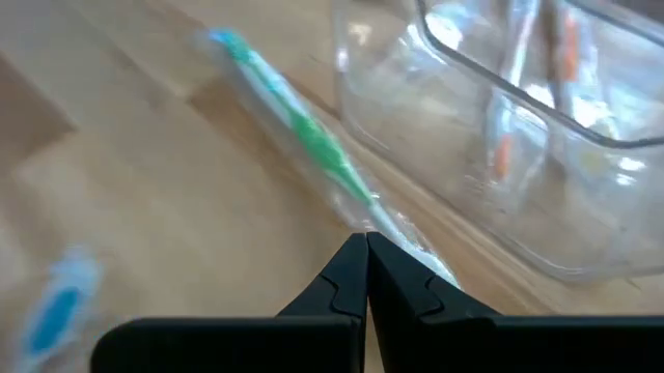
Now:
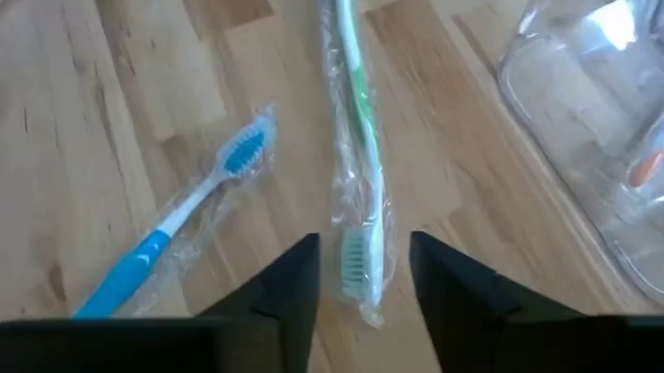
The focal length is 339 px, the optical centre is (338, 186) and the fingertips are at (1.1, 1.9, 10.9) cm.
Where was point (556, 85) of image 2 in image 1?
[397, 109]
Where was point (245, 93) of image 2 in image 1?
[56, 239]
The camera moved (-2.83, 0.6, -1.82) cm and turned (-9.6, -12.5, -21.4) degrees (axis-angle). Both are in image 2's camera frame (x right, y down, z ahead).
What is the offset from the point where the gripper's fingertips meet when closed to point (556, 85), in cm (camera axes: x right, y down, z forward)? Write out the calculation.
In image 1: (397, 109)
Lens distortion: small
Without the rotation = (397, 109) rotated by (9.6, 12.5, 21.4) degrees = (521, 85)
Shift in x = 521 - 556 = -35 px
Pixels from centre = 521 - 338 = 183 px
Depth = (focal length * move right - pixels from centre * move ahead) / shift = (339 * (-2.83) - 183 * (-1.82)) / (-35) = (-959.37 - (-333.06)) / (-35) = -626.31 / (-35) = 17.9 cm
Right of the camera = (x - centre x) * depth / focal length = (556 - 338) * 17.9 / 339 = 11.5 cm
Down from the camera = (y - centre y) * depth / focal length = (85 - 186) * 17.9 / 339 = -5.3 cm
Offset = (right, down, depth) - fingertips = (11.5, -5.3, 17.9) - (1.1, 1.9, 10.9) = (10.4, -7.2, 7.0) cm
Would the fingertips close on that exact spot? no
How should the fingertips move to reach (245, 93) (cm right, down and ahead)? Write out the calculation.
In image 1: (56, 239)
Lens distortion: small
Without the rotation = (56, 239) rotated by (9.6, 12.5, 21.4) degrees = (170, 99)
Shift in x = 170 - 245 = -75 px
Pixels from centre = 170 - 338 = -168 px
Depth = (focal length * move right - pixels from centre * move ahead) / shift = (339 * (-2.83) - (-168) * (-1.82)) / (-75) = (-959.37 - 305.76) / (-75) = -1265.13 / (-75) = 16.9 cm
Right of the camera = (x - centre x) * depth / focal length = (245 - 338) * 16.9 / 339 = -4.6 cm
Down from the camera = (y - centre y) * depth / focal length = (93 - 186) * 16.9 / 339 = -4.6 cm
Offset = (right, down, depth) - fingertips = (-4.6, -4.6, 16.9) - (1.1, 1.9, 10.9) = (-5.7, -6.5, 6.0) cm
Would the fingertips close on that exact spot? no
